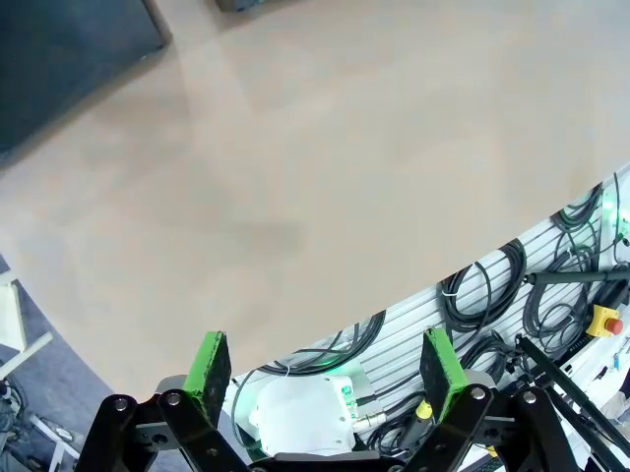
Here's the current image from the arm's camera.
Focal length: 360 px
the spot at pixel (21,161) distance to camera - 21.6 centimeters.
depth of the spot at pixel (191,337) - 31.5 centimeters.
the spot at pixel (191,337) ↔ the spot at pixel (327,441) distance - 25.8 centimeters.
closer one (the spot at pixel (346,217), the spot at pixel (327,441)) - The spot at pixel (346,217).
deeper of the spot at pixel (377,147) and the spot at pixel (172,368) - The spot at pixel (172,368).
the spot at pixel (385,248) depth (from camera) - 32.0 centimeters.
